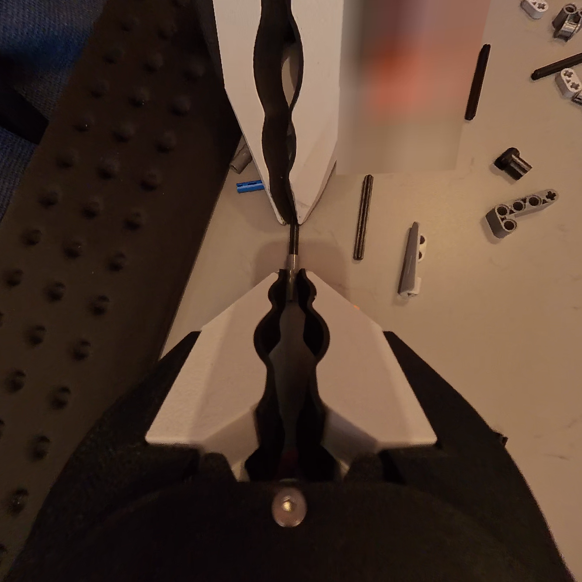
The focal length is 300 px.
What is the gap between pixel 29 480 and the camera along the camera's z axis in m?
0.123

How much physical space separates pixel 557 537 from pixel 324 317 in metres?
0.143

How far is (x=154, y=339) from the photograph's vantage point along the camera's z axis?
0.470 feet

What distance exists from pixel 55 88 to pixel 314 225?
184 mm

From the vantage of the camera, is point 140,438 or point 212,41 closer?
point 140,438

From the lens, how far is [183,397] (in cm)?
7.1

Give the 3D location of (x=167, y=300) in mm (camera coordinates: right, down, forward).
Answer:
(-61, 6, 147)

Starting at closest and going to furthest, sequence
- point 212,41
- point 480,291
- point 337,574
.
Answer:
point 337,574, point 212,41, point 480,291

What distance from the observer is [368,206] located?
0.157 metres

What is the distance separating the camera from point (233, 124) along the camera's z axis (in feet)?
0.548

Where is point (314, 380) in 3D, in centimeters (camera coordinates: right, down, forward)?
(0.6, 2.4, 7.7)

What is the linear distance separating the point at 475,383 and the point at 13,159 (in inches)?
10.95

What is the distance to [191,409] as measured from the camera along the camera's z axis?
0.069 m

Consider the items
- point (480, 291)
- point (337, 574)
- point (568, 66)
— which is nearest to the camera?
point (337, 574)

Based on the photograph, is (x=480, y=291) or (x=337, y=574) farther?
(x=480, y=291)

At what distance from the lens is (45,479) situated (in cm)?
12.2

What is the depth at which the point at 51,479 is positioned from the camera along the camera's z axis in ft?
0.401

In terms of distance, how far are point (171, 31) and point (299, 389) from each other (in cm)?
20.4

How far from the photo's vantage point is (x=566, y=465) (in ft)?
0.420

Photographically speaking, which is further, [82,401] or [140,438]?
[82,401]

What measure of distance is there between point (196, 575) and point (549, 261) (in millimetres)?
187

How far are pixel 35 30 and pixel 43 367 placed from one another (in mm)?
182

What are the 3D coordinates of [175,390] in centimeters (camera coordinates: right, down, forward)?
(-2.9, 2.5, 7.3)
